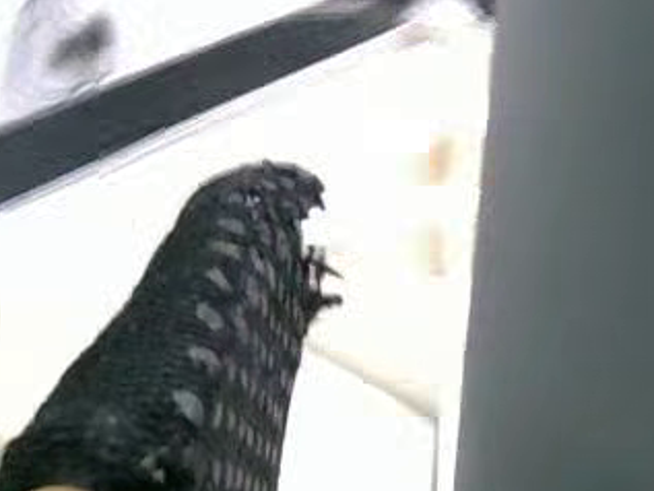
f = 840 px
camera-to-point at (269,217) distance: 3.4 in.
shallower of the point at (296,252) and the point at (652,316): The point at (652,316).
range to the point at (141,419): 2.6 in.
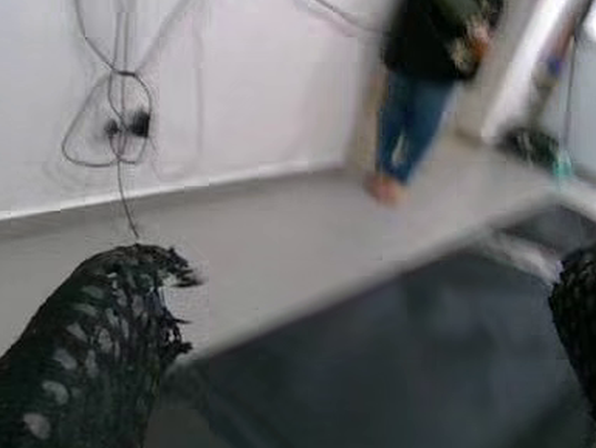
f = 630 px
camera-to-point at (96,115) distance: 53.1 in.
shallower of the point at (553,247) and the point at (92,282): The point at (92,282).
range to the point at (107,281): 3.2 in.
